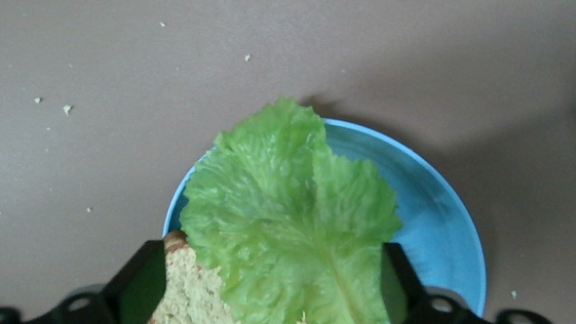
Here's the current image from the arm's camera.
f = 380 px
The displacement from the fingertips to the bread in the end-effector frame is 4.1 centimeters left, 5.3 centimeters down and 3.9 centimeters forward.
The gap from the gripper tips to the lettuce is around 1.5 centimeters.
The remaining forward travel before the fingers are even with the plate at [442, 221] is 5.5 centimeters.
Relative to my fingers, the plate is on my right.
